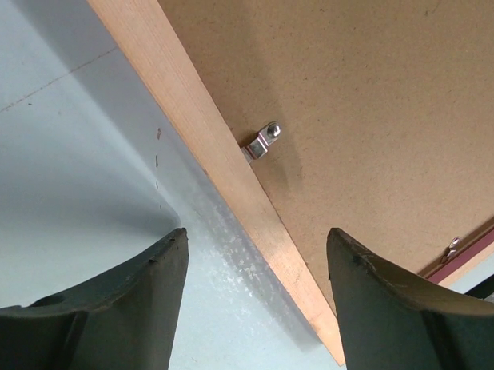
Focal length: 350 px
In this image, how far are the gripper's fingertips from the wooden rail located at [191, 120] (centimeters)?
6.0 centimeters.

